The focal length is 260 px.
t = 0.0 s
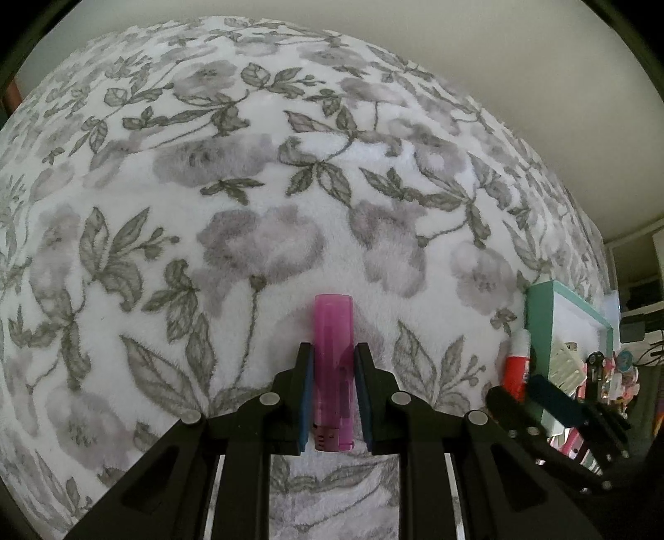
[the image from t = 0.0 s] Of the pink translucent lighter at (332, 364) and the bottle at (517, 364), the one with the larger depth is the bottle.
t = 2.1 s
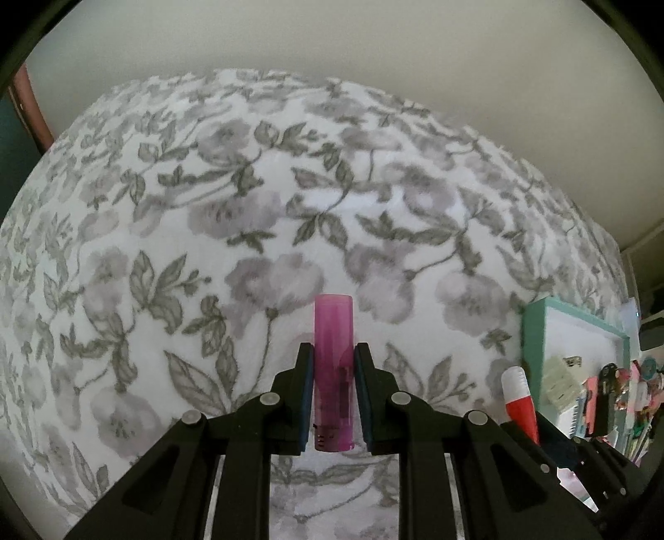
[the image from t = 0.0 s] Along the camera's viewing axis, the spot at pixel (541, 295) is 16.4 cm out.
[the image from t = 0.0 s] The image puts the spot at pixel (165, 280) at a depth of 11.4 cm.
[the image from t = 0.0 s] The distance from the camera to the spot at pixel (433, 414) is 6.9 cm.
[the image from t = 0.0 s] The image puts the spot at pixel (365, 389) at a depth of 8.7 cm.
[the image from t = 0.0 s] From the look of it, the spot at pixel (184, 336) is 11.1 cm from the camera.
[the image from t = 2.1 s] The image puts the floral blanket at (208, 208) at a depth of 17.9 cm.
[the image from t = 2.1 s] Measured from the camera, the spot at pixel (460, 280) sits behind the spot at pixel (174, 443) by 14.1 cm.
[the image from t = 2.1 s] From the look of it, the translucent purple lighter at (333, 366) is 12.0 cm from the camera.
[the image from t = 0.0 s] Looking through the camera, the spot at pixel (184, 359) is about 10.9 cm away.
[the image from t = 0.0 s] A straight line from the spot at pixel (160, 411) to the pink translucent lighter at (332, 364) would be 9.4 cm long.
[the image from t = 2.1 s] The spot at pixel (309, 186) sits 20.9 cm from the camera.
